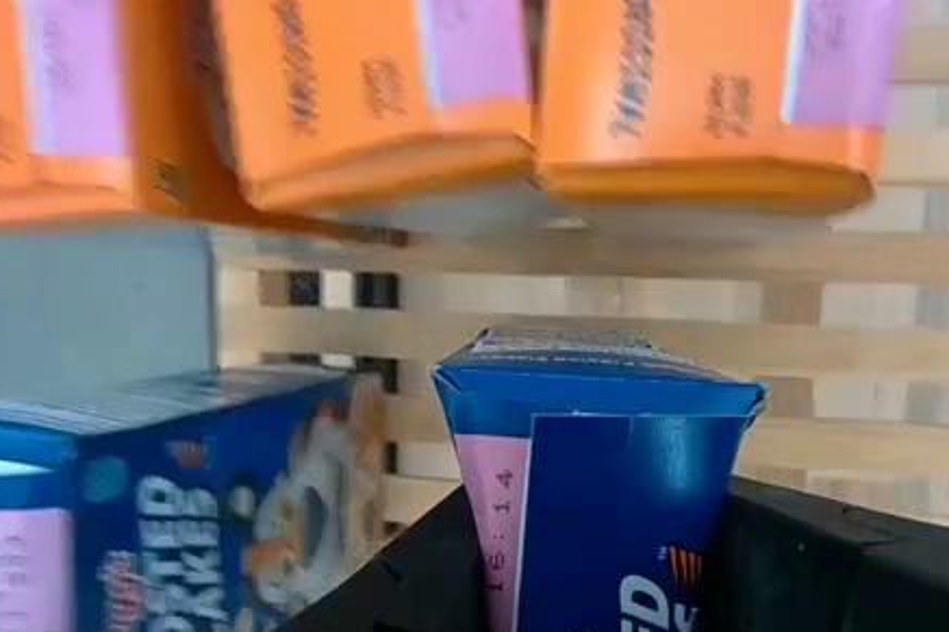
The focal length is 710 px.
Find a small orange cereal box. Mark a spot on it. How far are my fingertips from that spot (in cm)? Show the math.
Where the fingertips would meet: at (584, 503), depth ≈ 11.0 cm
Small orange cereal box: at (717, 79), depth ≈ 8.5 cm
Ahead = object depth - fingertip depth = 8.5 - 11.0 = -2.5 cm
Right of the fingertips ≈ 1.4 cm
Down from the fingertips ≈ -5.6 cm
Total distance = √(ahead² + right² + down²) = √((-2.5)² + 1.4² + (-5.6)²) = 6.3 cm
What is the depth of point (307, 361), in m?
0.235
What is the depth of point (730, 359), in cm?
20.5
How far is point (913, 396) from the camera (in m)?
0.197
